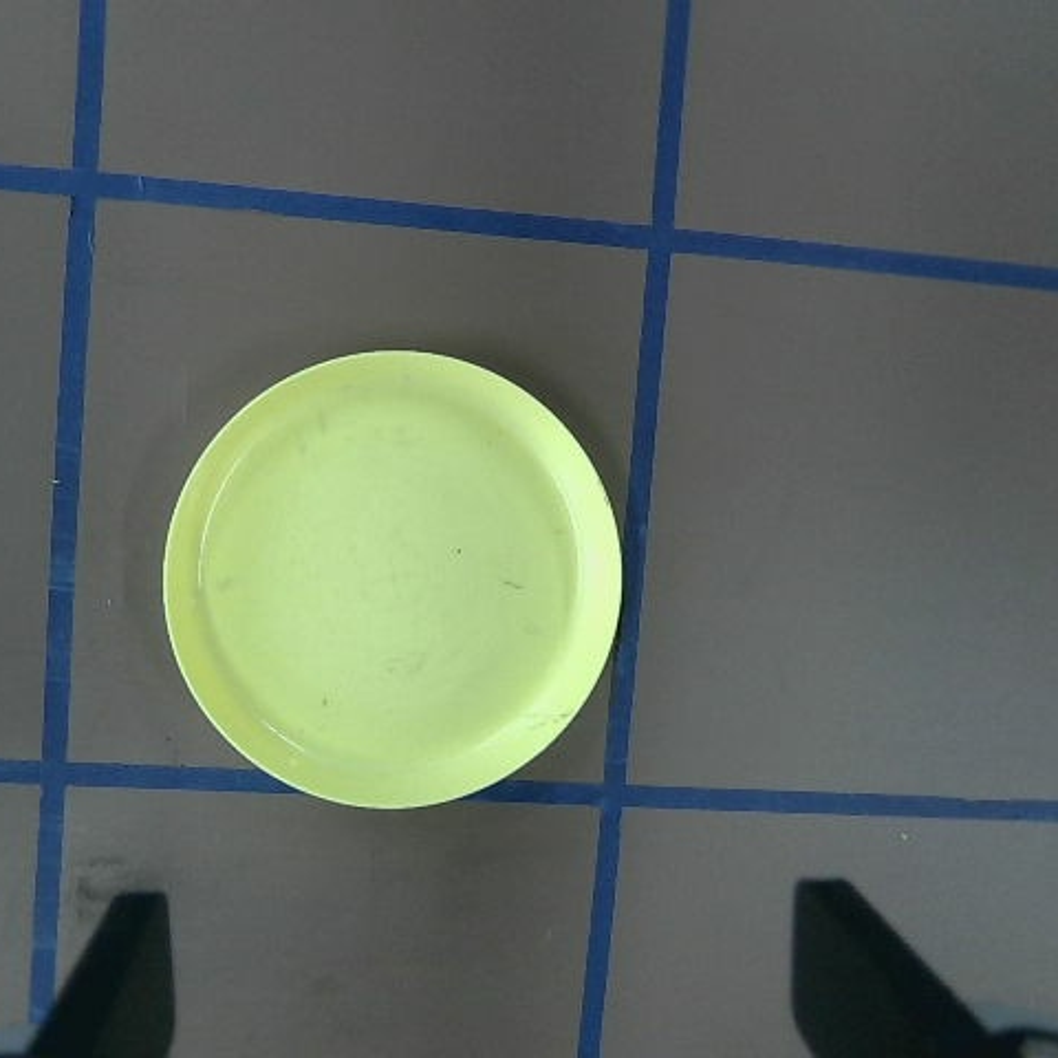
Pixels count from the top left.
(1) Any idea how wide the yellow plate near (395, 563) is in centimeters? A rough figure will do. Number only.
Solution: 19
(2) Please report the distance between the lens and the yellow plate near (395, 563). [centimeters] A rough figure will do. Number only.
Solution: 42
